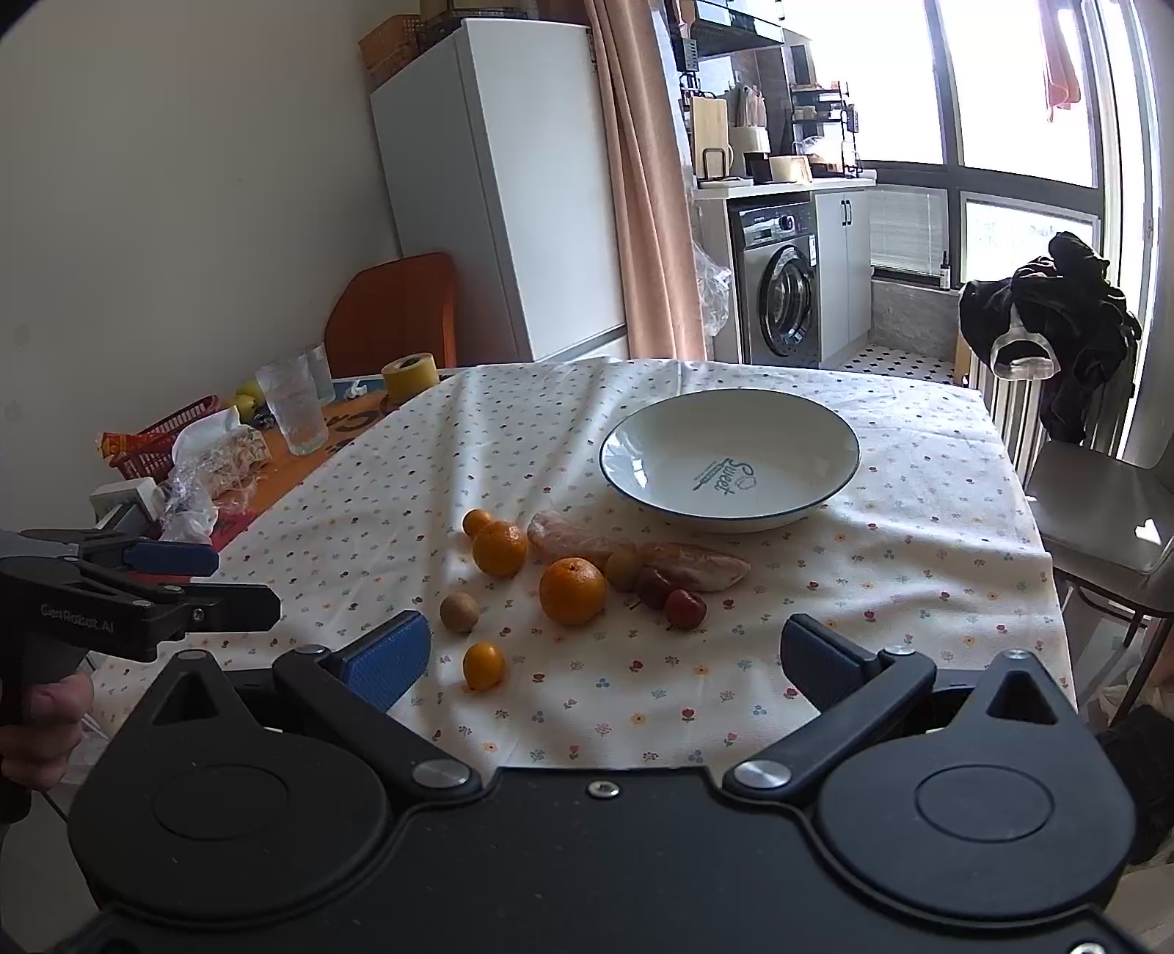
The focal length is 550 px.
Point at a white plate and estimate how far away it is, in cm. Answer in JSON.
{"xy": [727, 461], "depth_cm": 46.4}
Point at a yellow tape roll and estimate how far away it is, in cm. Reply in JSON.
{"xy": [409, 376], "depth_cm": 73.8}
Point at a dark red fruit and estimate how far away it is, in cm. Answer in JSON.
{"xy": [682, 607], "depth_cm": 31.3}
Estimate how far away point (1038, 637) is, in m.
0.244
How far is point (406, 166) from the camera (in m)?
1.248
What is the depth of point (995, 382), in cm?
105.2
